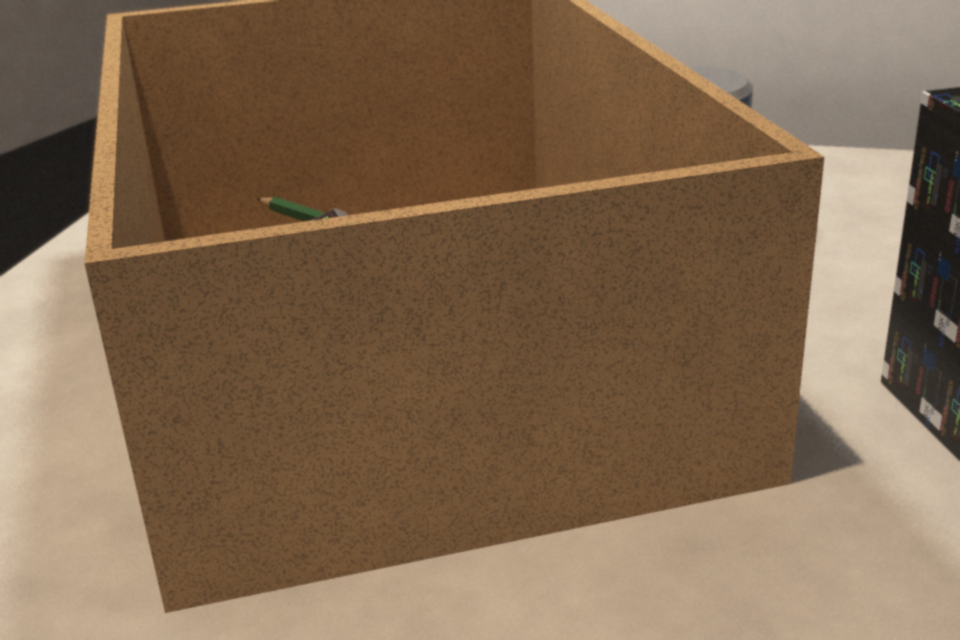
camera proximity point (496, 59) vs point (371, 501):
point (371, 501)
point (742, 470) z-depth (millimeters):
554
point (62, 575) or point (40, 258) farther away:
point (40, 258)
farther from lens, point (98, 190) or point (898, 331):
point (898, 331)
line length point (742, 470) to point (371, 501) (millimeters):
180
